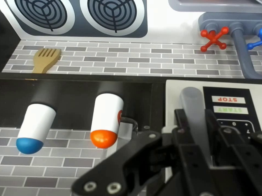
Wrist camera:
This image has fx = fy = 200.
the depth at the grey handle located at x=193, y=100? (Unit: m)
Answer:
Approximately 0.171 metres
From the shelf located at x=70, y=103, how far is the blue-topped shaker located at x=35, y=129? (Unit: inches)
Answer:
Approximately 1.9 inches
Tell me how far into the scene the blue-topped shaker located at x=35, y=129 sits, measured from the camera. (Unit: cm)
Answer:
Approximately 23.1 centimetres
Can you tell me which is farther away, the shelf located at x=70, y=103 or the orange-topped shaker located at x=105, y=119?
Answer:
The shelf
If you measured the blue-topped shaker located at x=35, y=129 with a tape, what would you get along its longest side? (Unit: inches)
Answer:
Approximately 2.4 inches
